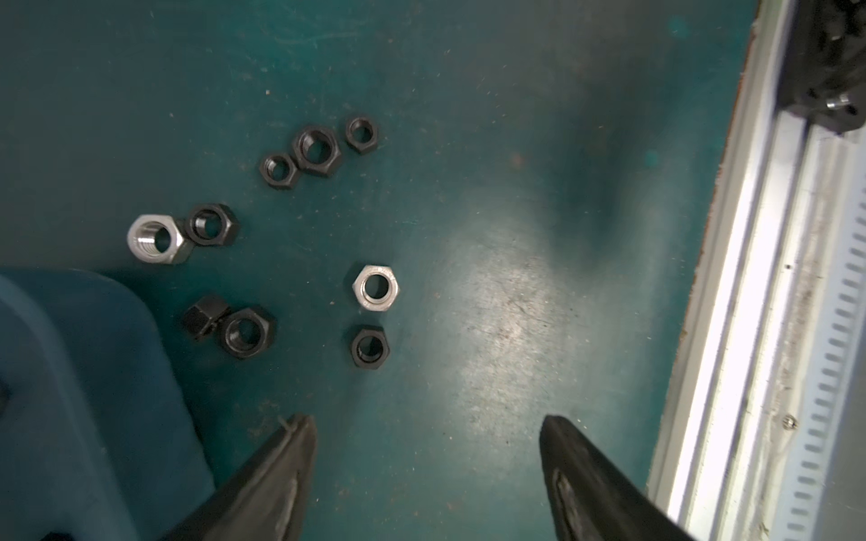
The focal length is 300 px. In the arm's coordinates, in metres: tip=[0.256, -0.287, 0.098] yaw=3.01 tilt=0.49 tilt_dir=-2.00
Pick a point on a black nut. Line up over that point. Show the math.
Black nut: pixel (236, 342)
Where the gripper would land: (406, 351)
Offset right in the picture ≈ -0.089 m
Offset up in the picture ≈ 0.010 m
Picture right, in the arm's axes = (cos(yaw), sin(yaw)) = (cos(3.01), sin(3.01)) = (-0.991, 0.131)
Picture up, in the arm's axes = (-sin(yaw), cos(yaw)) = (-0.131, -0.991)
Move = offset right × picture right + offset up × picture up = -0.089 × (-0.991, 0.131) + 0.010 × (-0.131, -0.991) = (0.087, -0.022) m
New position = tip + move = (0.256, -0.287) + (0.087, -0.022) = (0.343, -0.309) m
Length of the move = √(0.087² + (-0.022)²) = 0.090 m
Already lined up (within 0.02 m)? 0.090 ≥ 0.02, so no
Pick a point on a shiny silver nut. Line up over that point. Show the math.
Shiny silver nut: pixel (151, 226)
Where the gripper would land: (406, 351)
Offset right in the picture ≈ -0.129 m
Offset up in the picture ≈ 0.067 m
Picture right, in the arm's axes = (cos(yaw), sin(yaw)) = (cos(3.01), sin(3.01)) = (-0.991, 0.131)
Picture up, in the arm's axes = (-sin(yaw), cos(yaw)) = (-0.131, -0.991)
Move = offset right × picture right + offset up × picture up = -0.129 × (-0.991, 0.131) + 0.067 × (-0.131, -0.991) = (0.119, -0.083) m
New position = tip + move = (0.256, -0.287) + (0.119, -0.083) = (0.375, -0.370) m
Length of the move = √(0.119² + (-0.083)²) = 0.145 m
Already lined up (within 0.02 m)? 0.145 ≥ 0.02, so no
